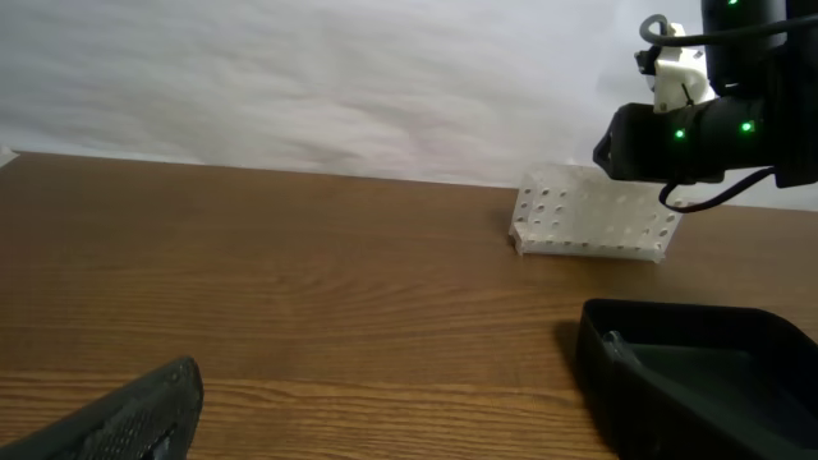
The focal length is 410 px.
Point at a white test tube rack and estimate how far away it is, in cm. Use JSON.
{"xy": [594, 224], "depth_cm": 46.9}
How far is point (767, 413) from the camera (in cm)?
31.1
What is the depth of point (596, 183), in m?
0.450
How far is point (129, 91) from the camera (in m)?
0.564
